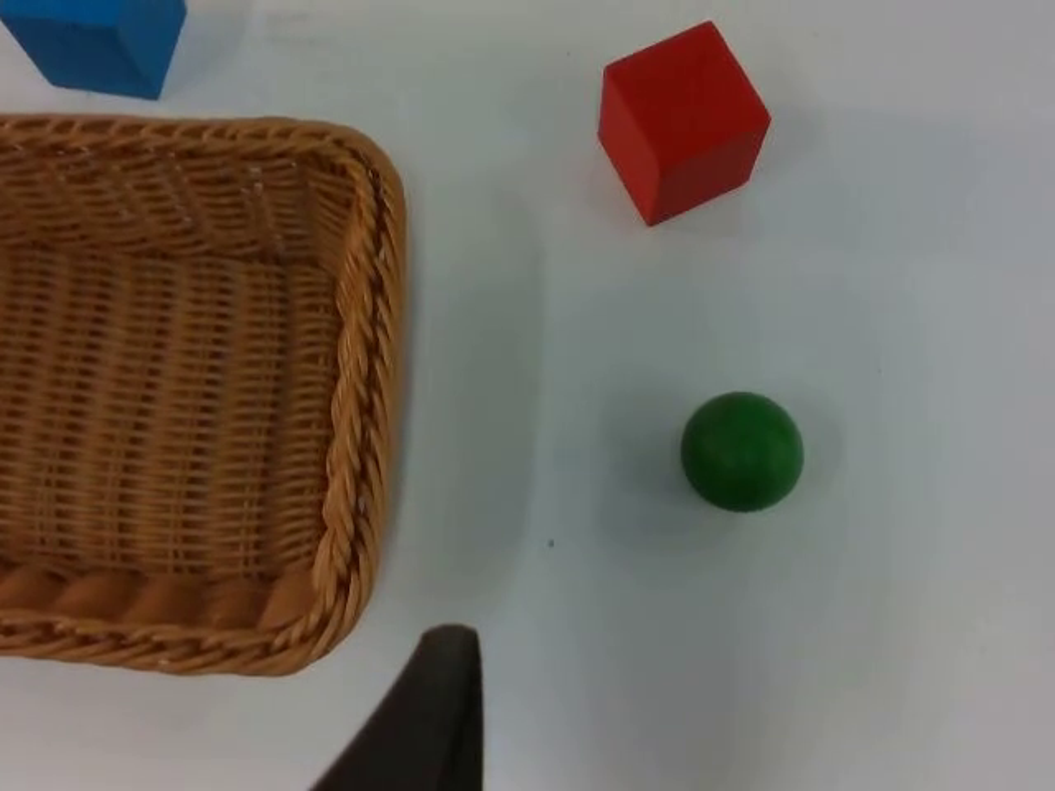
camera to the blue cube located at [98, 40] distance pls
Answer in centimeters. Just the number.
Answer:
41.2
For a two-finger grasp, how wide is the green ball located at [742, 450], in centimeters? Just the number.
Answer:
4.3
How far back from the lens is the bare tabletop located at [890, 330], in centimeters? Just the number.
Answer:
40.7
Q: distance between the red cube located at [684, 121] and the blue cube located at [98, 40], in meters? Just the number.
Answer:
0.239
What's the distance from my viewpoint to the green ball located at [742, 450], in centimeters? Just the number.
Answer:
35.2
